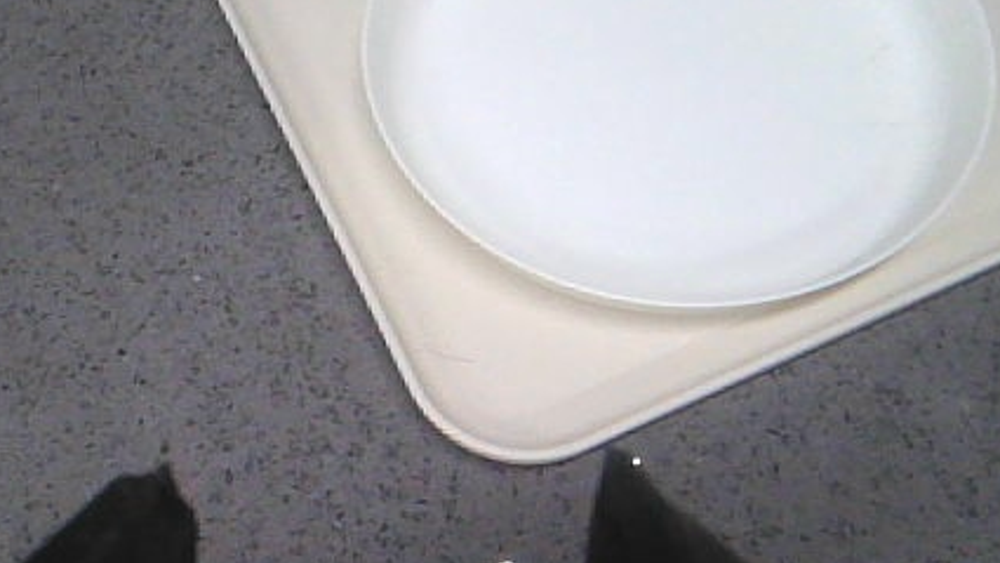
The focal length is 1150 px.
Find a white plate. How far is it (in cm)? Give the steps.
Location: (681, 64)
Opposite edges: (363, 63), (991, 63)
Apparent span = 991 - 363 = 628 px
Physical span ≈ 18.5 cm
Depth = focal length · physical span / apparent span = 1150 · 18.5 / 628 = 33.9 cm
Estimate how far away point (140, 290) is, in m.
0.337
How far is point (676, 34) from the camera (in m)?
0.367
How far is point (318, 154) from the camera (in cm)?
35.2
